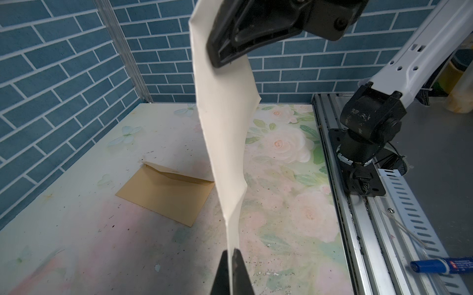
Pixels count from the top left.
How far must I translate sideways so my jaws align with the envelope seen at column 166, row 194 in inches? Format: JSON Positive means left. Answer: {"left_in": 5.7}
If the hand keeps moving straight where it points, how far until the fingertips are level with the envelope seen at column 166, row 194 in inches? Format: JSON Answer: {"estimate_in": 10.1}
